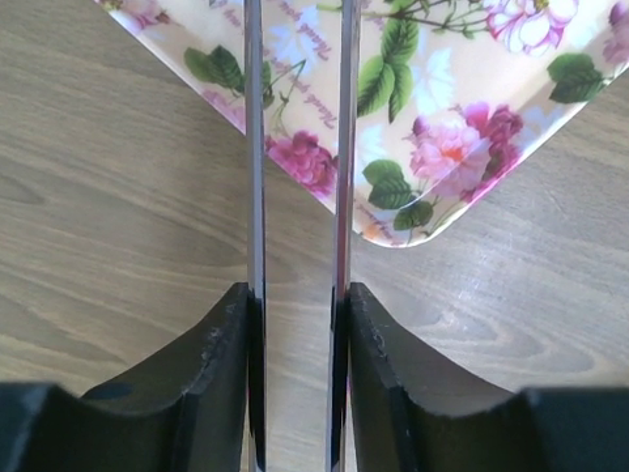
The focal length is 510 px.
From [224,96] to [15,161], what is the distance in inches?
4.04

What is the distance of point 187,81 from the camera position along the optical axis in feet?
0.61

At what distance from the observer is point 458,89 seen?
196 mm

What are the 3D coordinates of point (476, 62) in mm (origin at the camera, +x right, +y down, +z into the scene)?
(61, -65, 191)

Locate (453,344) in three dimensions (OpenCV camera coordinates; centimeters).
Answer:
(6.6, 5.1, 24.3)

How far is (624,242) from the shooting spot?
22.0 cm

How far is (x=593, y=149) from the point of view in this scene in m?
0.21

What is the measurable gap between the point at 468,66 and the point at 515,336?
0.13m

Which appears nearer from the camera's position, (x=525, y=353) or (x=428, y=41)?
(x=428, y=41)

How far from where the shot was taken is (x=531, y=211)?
216 mm

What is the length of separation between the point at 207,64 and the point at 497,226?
0.14m

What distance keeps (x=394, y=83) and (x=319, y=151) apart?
1.54 inches

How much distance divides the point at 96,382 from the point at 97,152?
0.12m

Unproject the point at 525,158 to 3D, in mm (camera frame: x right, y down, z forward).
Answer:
(86, -31, 208)

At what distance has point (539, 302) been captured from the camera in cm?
23.2

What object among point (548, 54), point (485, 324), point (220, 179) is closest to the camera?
point (548, 54)

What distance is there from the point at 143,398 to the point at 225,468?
31mm

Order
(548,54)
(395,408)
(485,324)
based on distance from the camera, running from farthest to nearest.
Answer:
1. (485,324)
2. (548,54)
3. (395,408)

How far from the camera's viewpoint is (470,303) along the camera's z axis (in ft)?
0.77

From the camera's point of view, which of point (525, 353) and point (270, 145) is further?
point (525, 353)

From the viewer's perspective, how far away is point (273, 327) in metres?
0.24

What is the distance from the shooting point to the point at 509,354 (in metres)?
0.24
